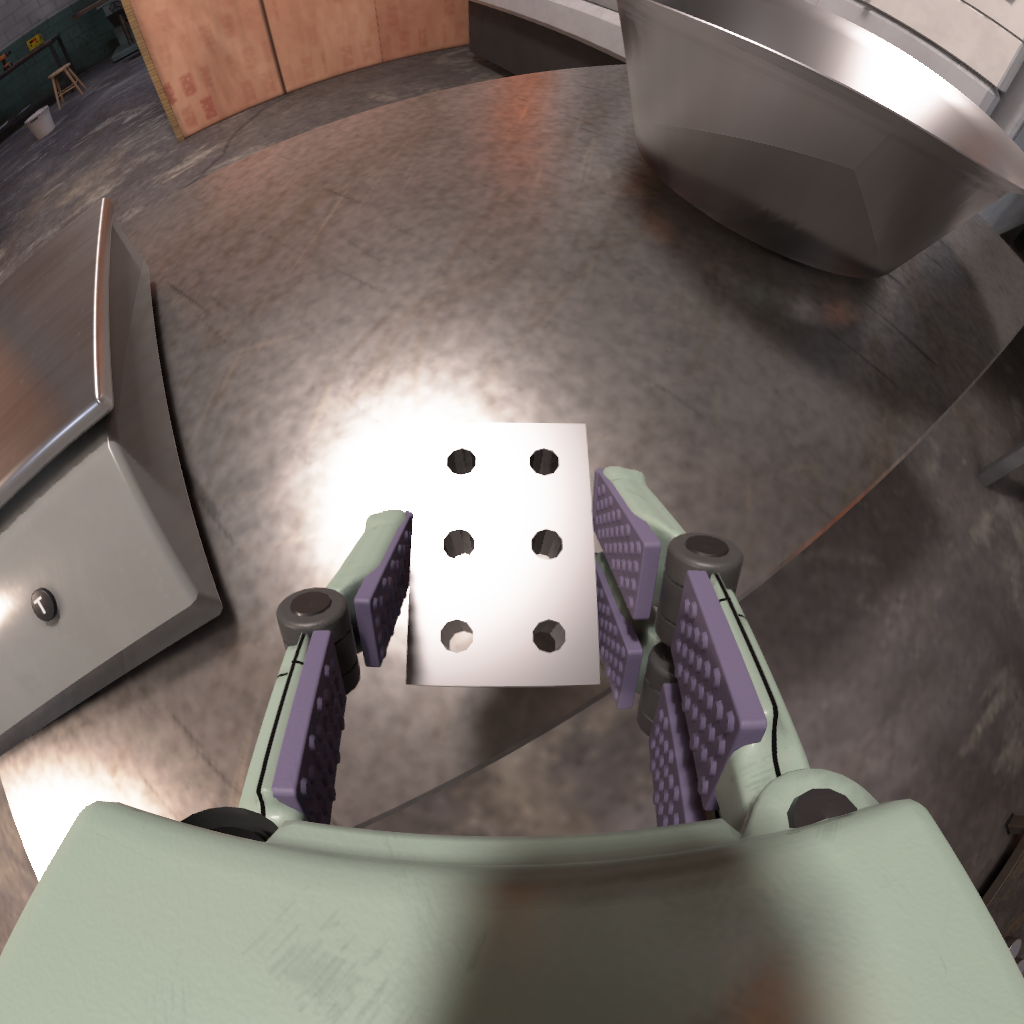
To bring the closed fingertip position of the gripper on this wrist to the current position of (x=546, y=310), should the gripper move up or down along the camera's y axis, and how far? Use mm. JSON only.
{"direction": "up", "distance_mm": 150}

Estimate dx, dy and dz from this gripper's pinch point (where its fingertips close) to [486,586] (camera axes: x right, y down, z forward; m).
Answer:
(-0.004, 0.005, 0.003)

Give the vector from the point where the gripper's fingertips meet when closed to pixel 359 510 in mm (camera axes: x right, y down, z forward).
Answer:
(-81, -16, 140)

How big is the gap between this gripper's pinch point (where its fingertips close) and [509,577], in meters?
0.005

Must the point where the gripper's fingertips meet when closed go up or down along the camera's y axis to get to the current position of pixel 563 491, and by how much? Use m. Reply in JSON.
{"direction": "up", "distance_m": 0.021}

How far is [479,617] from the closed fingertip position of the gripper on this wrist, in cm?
1.4

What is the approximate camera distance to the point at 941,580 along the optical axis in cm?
105.1

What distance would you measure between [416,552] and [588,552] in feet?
0.154

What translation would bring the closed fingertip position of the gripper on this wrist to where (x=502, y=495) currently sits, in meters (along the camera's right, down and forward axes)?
(0.000, -0.019, 0.013)

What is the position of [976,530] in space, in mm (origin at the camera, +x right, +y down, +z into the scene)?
(1445, 58, 1106)

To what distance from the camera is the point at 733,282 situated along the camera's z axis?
34.2cm

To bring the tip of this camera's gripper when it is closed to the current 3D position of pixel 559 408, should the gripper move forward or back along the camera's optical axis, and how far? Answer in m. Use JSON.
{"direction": "forward", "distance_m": 0.165}

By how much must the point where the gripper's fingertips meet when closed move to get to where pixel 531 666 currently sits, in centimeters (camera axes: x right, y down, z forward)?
(0.7, 2.5, -0.4)

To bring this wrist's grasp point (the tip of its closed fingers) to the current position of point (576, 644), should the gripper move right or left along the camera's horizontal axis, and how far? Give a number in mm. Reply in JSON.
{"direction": "right", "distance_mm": 19}

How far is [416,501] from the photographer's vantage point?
0.463ft

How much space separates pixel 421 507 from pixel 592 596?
0.053 metres

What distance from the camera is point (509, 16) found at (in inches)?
59.79

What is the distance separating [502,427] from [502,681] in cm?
7.3

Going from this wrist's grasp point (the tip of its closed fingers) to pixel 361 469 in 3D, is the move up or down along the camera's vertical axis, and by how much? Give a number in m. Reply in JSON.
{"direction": "up", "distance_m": 0.039}

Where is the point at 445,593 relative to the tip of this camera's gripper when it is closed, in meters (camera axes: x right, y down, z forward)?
(-0.015, 0.007, 0.002)
